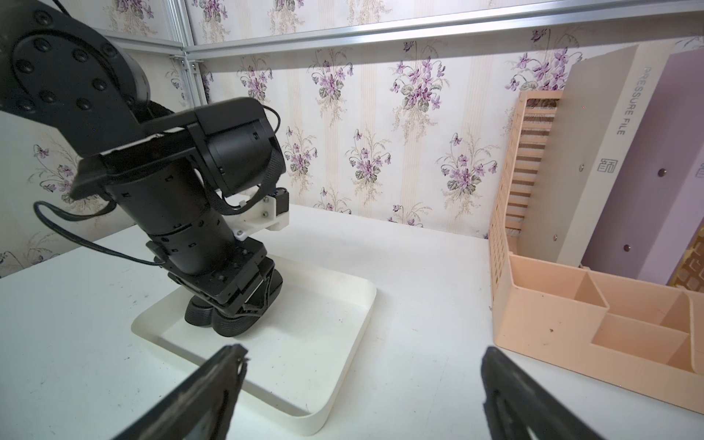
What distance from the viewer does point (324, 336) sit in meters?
0.33

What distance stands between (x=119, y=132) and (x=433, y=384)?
0.35 meters

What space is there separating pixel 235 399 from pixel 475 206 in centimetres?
57.9

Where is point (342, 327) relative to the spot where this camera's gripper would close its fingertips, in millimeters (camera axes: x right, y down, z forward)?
(-17, 90, 245)

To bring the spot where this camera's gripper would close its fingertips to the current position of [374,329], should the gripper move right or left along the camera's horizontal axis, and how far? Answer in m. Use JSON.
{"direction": "right", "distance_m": 0.026}

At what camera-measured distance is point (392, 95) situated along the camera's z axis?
1.826 feet

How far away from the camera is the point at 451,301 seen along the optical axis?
1.248ft

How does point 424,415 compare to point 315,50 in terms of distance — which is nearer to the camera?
point 424,415

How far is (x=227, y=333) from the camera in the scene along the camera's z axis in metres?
0.31

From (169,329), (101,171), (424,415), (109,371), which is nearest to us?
(101,171)

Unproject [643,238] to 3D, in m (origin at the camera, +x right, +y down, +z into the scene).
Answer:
(0.327, 0.021, 0.278)

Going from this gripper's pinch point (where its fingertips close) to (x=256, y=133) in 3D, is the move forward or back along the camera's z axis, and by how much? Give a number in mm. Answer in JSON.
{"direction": "forward", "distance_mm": 124}

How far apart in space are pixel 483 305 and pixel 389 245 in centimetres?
20.4

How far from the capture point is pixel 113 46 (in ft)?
0.50

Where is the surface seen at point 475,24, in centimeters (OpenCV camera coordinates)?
(21.2, -31.6, 43.0)

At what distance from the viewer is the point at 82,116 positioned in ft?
0.50

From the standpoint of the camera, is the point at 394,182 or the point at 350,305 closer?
the point at 350,305

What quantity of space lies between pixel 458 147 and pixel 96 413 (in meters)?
0.66

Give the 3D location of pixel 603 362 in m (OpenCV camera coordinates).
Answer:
(0.262, 0.142, 0.259)

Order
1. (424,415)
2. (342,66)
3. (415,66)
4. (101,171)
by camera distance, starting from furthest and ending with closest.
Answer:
(342,66), (415,66), (424,415), (101,171)

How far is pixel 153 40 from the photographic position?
0.59 meters

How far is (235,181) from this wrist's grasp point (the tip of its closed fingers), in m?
0.18

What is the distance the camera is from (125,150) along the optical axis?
0.18m

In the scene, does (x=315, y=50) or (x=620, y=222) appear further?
(x=315, y=50)

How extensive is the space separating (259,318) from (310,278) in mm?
100

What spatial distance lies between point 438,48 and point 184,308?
2.037 ft

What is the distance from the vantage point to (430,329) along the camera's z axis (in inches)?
13.20
